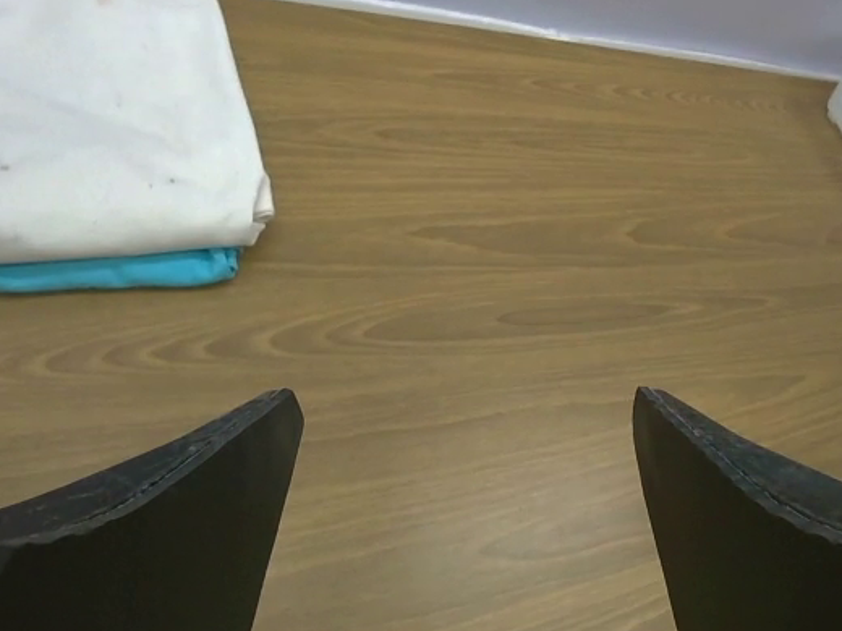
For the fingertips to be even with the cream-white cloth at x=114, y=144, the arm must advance 22 cm.
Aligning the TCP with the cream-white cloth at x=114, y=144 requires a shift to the left.
